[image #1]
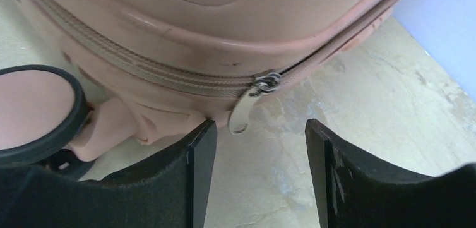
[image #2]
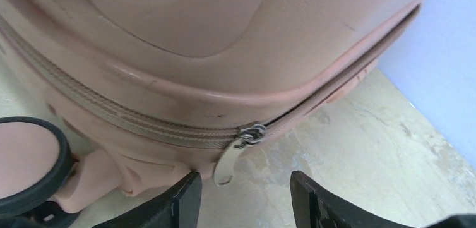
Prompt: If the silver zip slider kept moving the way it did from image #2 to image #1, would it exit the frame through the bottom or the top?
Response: The top.

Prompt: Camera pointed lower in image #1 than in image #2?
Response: Yes.

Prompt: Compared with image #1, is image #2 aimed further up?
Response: Yes.

